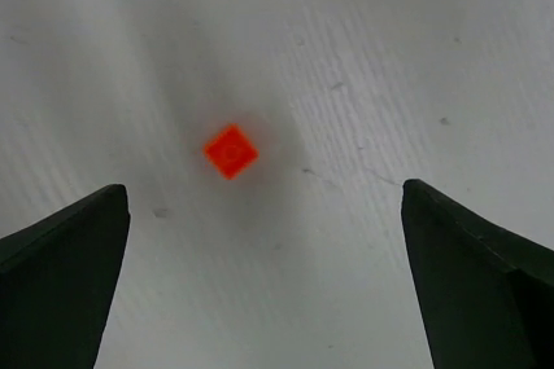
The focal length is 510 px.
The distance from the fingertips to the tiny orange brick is 5cm.
